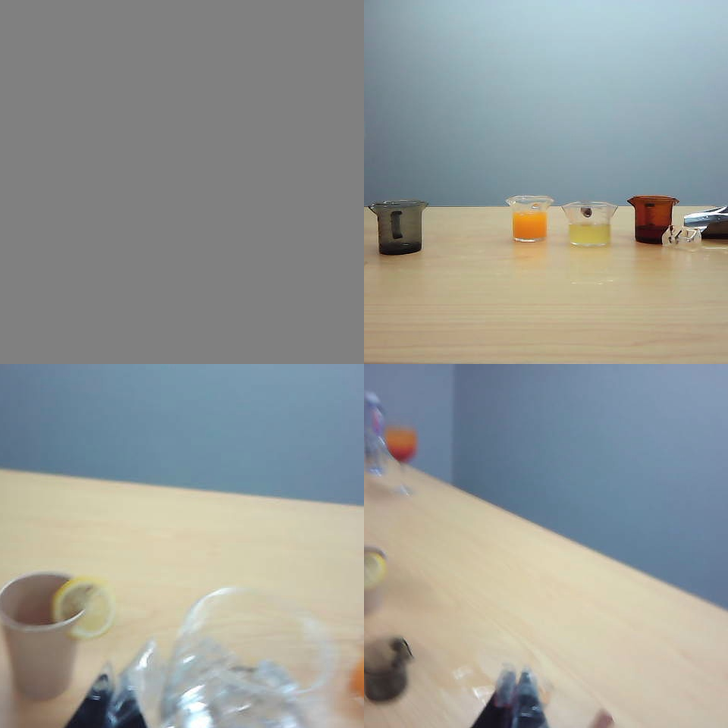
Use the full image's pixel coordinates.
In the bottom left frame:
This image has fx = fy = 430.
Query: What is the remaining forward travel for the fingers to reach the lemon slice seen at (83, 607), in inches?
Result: 8
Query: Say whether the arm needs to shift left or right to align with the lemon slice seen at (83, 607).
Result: left
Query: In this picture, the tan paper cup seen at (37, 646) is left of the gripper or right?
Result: left
